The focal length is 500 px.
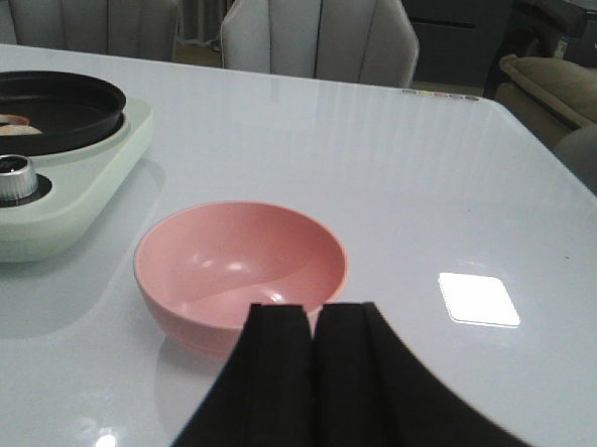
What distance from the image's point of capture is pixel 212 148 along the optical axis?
0.60m

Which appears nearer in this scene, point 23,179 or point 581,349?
point 23,179

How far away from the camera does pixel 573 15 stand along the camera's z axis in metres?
1.56

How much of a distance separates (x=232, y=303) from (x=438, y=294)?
16.8 cm

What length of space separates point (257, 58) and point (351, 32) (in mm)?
246

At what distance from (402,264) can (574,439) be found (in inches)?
7.07

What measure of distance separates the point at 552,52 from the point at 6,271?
176.3 centimetres

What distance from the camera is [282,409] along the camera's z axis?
0.259ft

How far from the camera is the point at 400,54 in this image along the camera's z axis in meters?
1.17

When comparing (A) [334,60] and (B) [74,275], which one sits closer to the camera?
(B) [74,275]

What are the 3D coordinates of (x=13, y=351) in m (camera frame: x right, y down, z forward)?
(-0.175, 0.079, 0.312)

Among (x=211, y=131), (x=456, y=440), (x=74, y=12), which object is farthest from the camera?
(x=74, y=12)

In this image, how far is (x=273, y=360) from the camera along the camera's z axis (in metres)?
0.09

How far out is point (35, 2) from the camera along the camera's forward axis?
4.653ft

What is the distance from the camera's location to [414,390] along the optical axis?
0.260ft

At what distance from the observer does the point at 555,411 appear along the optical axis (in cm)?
31.7

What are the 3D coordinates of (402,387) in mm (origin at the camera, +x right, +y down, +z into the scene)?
(17, 26, 80)

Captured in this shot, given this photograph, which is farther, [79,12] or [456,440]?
[79,12]

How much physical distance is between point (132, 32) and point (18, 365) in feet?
4.60

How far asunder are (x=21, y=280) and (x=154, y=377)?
13.7 centimetres

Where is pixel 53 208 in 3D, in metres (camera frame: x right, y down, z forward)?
(-0.167, -0.010, 0.344)

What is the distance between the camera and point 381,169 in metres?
0.60

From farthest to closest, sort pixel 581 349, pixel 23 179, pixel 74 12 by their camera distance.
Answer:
pixel 74 12 → pixel 581 349 → pixel 23 179
